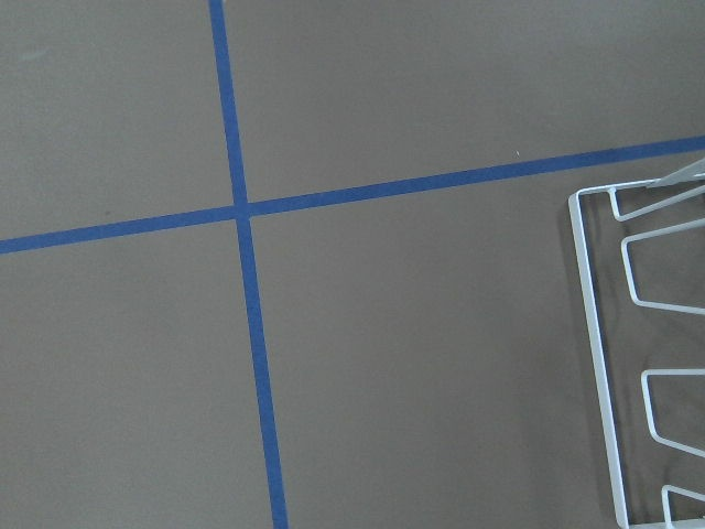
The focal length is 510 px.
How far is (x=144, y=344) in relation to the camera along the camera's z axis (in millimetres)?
365

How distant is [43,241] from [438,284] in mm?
290

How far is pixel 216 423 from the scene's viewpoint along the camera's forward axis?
0.359 meters

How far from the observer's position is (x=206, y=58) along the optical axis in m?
0.383

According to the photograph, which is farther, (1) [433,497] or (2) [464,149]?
(2) [464,149]

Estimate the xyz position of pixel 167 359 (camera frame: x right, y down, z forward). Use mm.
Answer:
(-131, 66, 364)

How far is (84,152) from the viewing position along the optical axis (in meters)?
0.380

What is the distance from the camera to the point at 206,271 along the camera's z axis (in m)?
0.369

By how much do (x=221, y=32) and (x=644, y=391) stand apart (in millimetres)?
398

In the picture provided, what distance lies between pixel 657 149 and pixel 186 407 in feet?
1.252

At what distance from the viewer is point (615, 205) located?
1.176 feet

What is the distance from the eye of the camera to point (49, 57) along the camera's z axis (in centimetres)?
38.8

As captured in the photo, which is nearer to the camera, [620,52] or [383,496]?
[383,496]

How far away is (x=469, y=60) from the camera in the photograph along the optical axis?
37.6 cm

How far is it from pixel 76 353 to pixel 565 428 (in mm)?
347

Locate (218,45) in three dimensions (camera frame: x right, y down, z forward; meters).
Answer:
(-0.101, -0.166, 0.384)

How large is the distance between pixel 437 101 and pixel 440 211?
81mm

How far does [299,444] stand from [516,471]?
0.149 meters

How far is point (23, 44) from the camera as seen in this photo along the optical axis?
39.0 cm

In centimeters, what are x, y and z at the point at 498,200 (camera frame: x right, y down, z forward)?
(10.4, -4.8, 36.6)
